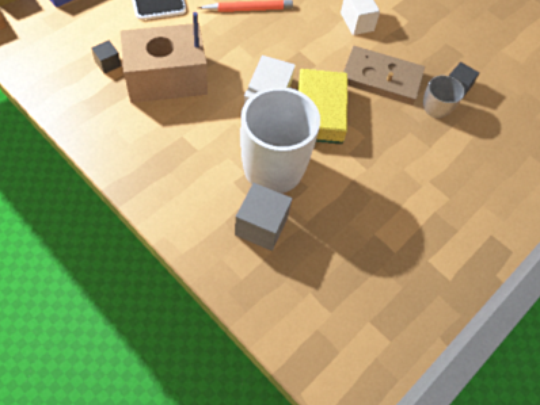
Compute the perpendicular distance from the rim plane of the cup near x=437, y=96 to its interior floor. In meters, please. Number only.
0.04
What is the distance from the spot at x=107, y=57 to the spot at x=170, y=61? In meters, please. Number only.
0.10
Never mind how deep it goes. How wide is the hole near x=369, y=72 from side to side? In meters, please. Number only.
0.02
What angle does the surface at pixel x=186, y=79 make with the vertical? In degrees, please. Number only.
0
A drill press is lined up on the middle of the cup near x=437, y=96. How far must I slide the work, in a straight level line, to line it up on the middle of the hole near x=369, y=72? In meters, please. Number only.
0.10
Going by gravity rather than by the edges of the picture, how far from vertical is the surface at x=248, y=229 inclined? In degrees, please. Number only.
1
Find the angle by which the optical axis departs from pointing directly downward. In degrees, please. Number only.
29
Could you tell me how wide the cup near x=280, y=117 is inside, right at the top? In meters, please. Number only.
0.08
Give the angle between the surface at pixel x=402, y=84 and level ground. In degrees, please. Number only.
0
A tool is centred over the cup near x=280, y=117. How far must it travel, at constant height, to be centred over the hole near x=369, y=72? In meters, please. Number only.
0.20
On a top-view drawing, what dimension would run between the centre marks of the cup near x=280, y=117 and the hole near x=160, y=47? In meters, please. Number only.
0.21
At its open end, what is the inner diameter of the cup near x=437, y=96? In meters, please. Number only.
0.05
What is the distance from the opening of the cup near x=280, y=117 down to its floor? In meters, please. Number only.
0.10
